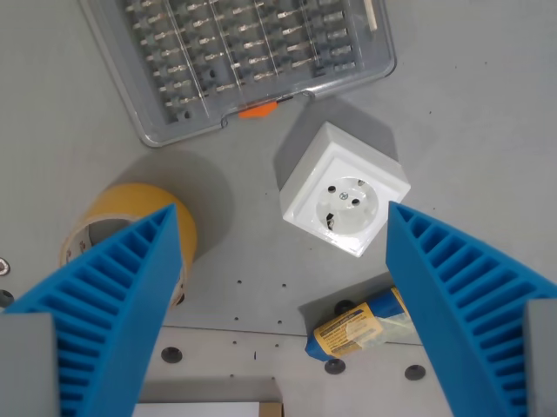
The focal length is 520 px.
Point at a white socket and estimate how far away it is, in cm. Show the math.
Pixel: (337, 193)
Edge pixels: (316, 236), (371, 147)
Apparent span = √((371 − 316)² + (236 − 147)²) = 105 px
Physical span ≈ 7.2 cm
Distance = focal length × physical span ÷ apparent span = 520 × 7.2 ÷ 105 = 35.7 cm
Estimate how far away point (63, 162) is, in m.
0.37
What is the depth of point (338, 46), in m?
0.32
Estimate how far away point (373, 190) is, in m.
0.33
